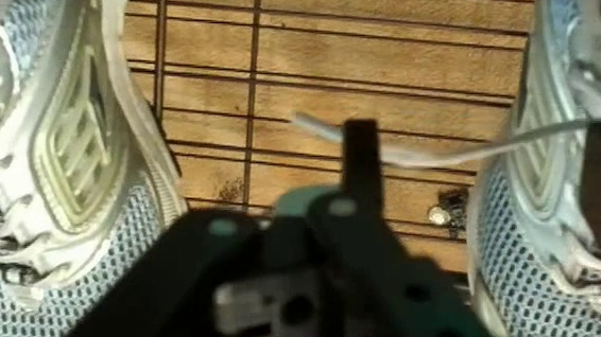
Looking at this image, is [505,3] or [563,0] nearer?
[563,0]

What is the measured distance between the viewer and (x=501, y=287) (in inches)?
10.05

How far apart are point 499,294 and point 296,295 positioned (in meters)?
0.15

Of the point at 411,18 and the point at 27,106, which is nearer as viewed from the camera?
the point at 27,106

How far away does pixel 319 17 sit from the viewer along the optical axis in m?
0.61

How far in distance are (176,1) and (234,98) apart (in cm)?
9.1

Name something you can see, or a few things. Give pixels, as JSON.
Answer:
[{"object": "loose lace", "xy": [435, 155]}]

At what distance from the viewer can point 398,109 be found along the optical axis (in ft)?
2.04

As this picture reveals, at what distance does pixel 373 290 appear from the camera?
98 mm

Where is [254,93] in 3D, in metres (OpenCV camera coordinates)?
(-0.037, -0.061, 0.632)

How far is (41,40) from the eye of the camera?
24.0cm

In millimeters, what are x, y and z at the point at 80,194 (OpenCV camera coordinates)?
(-75, 8, 272)

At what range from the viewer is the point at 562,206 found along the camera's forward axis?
23.0cm

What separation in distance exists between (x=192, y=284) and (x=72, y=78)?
16.5cm

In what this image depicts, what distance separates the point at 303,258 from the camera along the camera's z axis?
0.12m

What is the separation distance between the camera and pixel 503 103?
60.3cm

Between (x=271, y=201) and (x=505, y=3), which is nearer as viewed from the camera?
(x=505, y=3)

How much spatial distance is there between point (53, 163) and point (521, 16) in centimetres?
42.4
